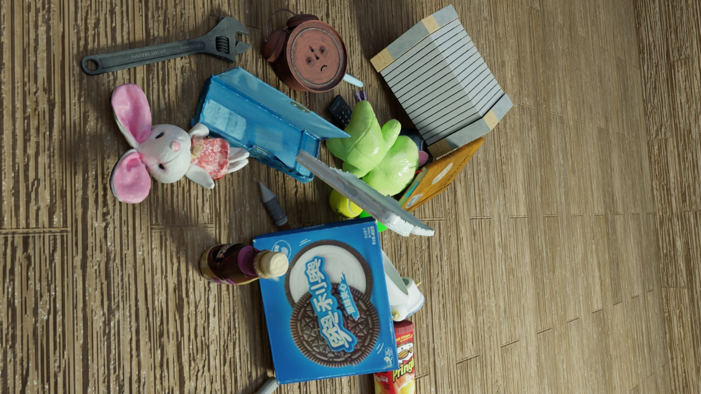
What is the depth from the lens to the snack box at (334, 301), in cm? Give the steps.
Edge pixels: (314, 225), (337, 377)
Actual span parallel to the image plane ~ 24.1 cm
Apparent span = sqrt((337 - 314)**2 + (377 - 225)**2) = 154 px
Focal length ~ 500 px
Depth = focal length * actual span / apparent span = 500 * 24.1 / 154 = 78.2 cm
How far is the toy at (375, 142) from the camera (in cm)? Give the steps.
Edge pixels: (346, 126), (412, 178)
Actual span parallel to the image plane ~ 15.7 cm
Apparent span = sqrt((412 - 346)**2 + (178 - 126)**2) = 84 px
Depth = focal length * actual span / apparent span = 500 * 15.7 / 84 = 93.5 cm
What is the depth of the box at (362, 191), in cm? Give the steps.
Edge pixels: (302, 150), (423, 236)
Actual span parallel to the image plane ~ 23.6 cm
Apparent span = sqrt((423 - 302)**2 + (236 - 150)**2) = 148 px
Depth = focal length * actual span / apparent span = 500 * 23.6 / 148 = 79.7 cm
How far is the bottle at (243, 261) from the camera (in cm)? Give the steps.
Edge pixels: (199, 264), (289, 264)
Actual span parallel to the image plane ~ 12.6 cm
Apparent span = 289 - 199 = 90 px
Depth = focal length * actual span / apparent span = 500 * 12.6 / 90 = 70.0 cm
